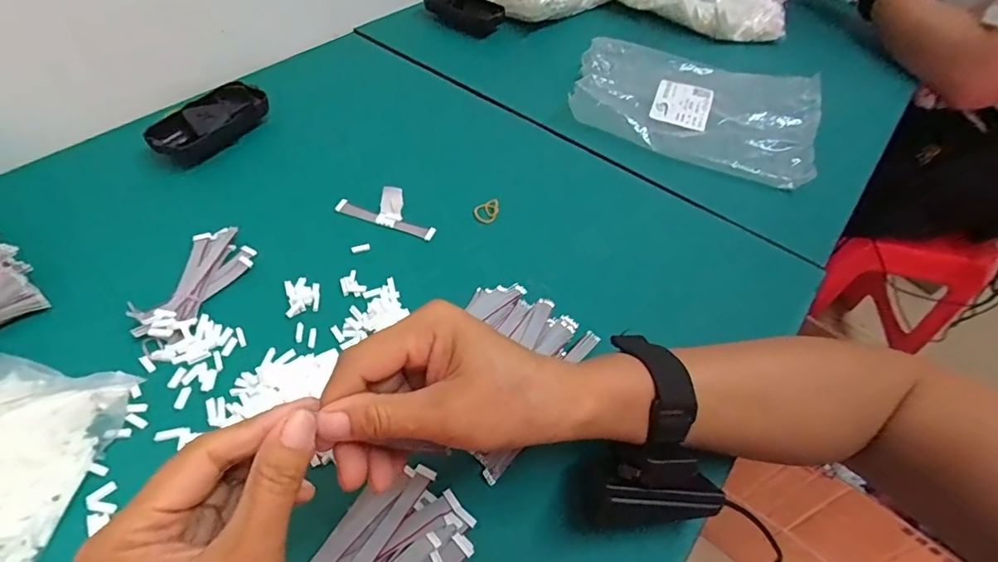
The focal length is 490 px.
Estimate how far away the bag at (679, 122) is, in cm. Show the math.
Edge pixels: (571, 91), (816, 135)
Real span ≈ 27.0 cm
Span in the image = √((816 − 571)² + (135 − 91)²) = 249 px
Distance = focal length × real span / span in the image = 490 × 27.0 / 249 = 53.1 cm
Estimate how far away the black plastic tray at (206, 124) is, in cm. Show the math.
Edge pixels: (158, 154), (264, 91)
Real span ≈ 11.7 cm
Span in the image = √((264 − 158)² + (154 − 91)²) = 123 px
Distance = focal length × real span / span in the image = 490 × 11.7 / 123 = 46.6 cm
